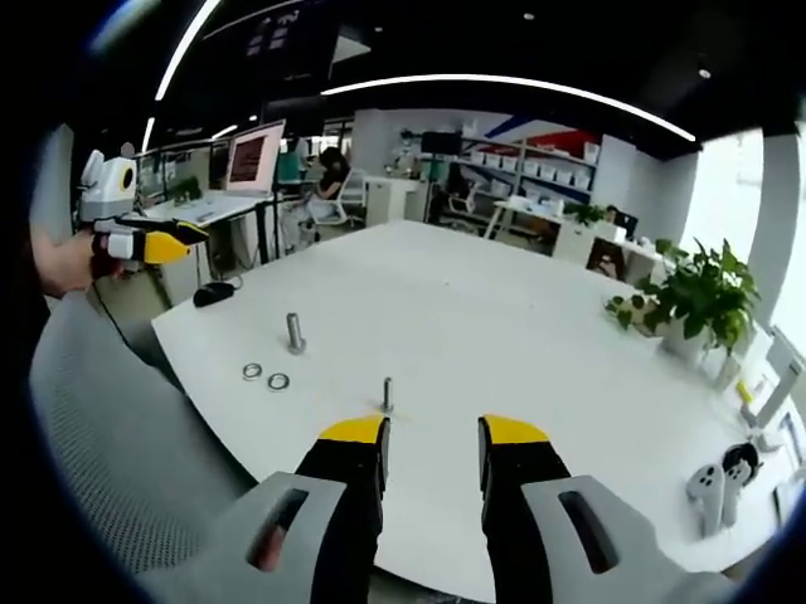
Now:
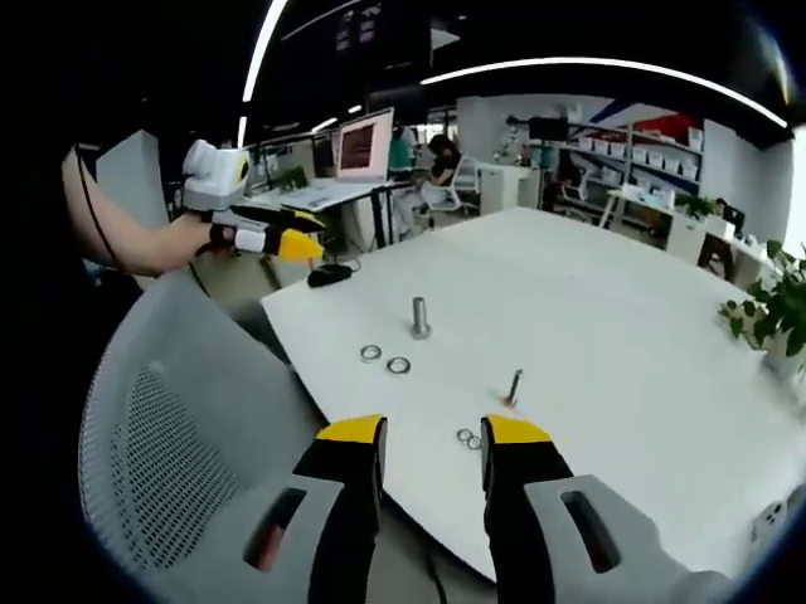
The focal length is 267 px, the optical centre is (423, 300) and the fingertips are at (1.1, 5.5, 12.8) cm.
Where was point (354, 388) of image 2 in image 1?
[238, 406]
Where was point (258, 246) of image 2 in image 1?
[128, 252]
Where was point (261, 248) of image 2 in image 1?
[130, 254]
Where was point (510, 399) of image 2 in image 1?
[386, 405]
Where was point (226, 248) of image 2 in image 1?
[118, 267]
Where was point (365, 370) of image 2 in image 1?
[248, 388]
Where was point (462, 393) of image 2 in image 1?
[338, 404]
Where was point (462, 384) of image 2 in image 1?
[339, 395]
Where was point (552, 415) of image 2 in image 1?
[431, 417]
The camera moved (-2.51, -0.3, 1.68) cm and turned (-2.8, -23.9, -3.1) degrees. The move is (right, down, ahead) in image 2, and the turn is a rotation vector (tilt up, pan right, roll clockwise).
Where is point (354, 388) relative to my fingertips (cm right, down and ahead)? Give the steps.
In image 1: (238, 406)
Lens distortion: too large to triangulate
Depth by eye: about 33.8 cm
Right of the camera: about -9.4 cm
Down from the camera: about 11.9 cm
Offset = (right, down, depth) - fingertips = (-9.4, 11.9, 33.8) - (1.1, 5.5, 12.8) = (-10.5, 6.4, 21.0) cm
Between the fingers? no
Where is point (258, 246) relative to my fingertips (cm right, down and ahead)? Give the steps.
In image 1: (128, 252)
Lens distortion: too large to triangulate
Depth by eye: about 23.5 cm
Right of the camera: about -17.2 cm
Down from the camera: about -5.7 cm
Offset = (right, down, depth) - fingertips = (-17.2, -5.7, 23.5) - (1.1, 5.5, 12.8) = (-18.3, -11.2, 10.7) cm
Between the fingers? no
